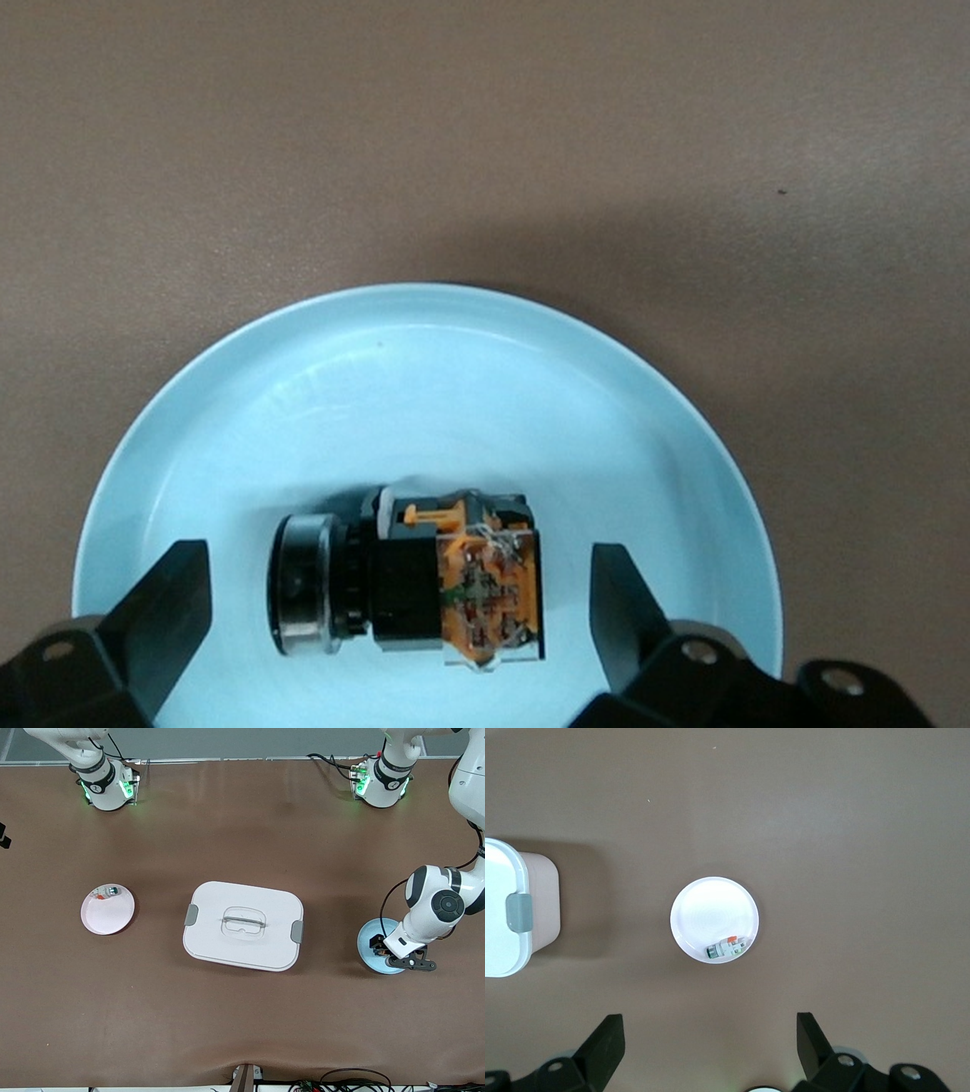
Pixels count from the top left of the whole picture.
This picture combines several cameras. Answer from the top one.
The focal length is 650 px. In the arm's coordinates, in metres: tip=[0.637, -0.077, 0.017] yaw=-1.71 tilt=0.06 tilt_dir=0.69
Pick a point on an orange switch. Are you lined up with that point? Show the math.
Orange switch: pixel (410, 596)
Going straight down, the gripper lands at: (400, 579)
Offset right in the picture ≈ 0.004 m
Offset up in the picture ≈ 0.000 m
Picture right, in the arm's axes = (cos(yaw), sin(yaw)) = (cos(-1.71), sin(-1.71)) = (-0.139, -0.990)
Picture up, in the arm's axes = (-sin(yaw), cos(yaw)) = (0.990, -0.139)
Move = offset right · picture right + offset up · picture up = 0.004 · (-0.139, -0.990) + 0.000 · (0.990, -0.139) = (-0.001, -0.004) m
Goal = tip + move = (0.637, -0.077) + (-0.001, -0.004) = (0.636, -0.081) m
Distance to move = √((-0.001)² + (-0.004)²) = 0.004 m
Lined up (within 0.02 m)? 0.004 < 0.02, so yes
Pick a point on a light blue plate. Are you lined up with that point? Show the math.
Light blue plate: pixel (404, 336)
Going straight down, the gripper lands at: (400, 579)
Offset right in the picture ≈ 0.002 m
Offset up in the picture ≈ 0.061 m
Picture right, in the arm's axes = (cos(yaw), sin(yaw)) = (cos(-1.71), sin(-1.71)) = (-0.139, -0.990)
Picture up, in the arm's axes = (-sin(yaw), cos(yaw)) = (0.990, -0.139)
Move = offset right · picture right + offset up · picture up = 0.002 · (-0.139, -0.990) + 0.061 · (0.990, -0.139) = (0.060, -0.010) m
Goal = tip + move = (0.637, -0.077) + (0.060, -0.010) = (0.697, -0.087) m
Distance to move = √(0.060² + (-0.010)²) = 0.061 m
Lined up (within 0.02 m)? 0.061 ≥ 0.02, so no
